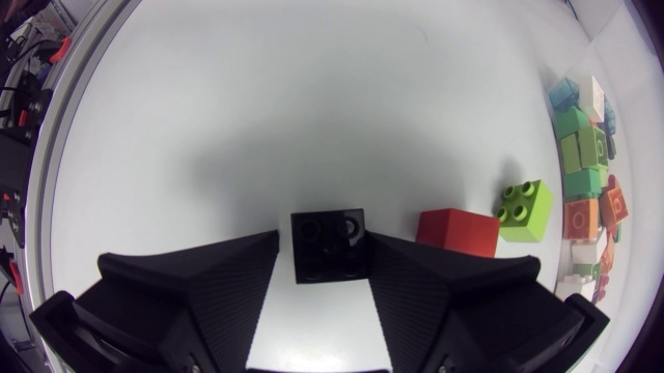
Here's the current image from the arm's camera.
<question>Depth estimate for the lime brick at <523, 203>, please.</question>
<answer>97 mm</answer>
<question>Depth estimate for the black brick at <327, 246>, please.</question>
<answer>111 mm</answer>
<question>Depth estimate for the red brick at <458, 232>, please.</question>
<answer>86 mm</answer>
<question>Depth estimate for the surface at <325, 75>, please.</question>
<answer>134 mm</answer>
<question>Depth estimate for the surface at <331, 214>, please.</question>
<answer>114 mm</answer>
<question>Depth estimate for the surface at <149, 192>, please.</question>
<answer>119 mm</answer>
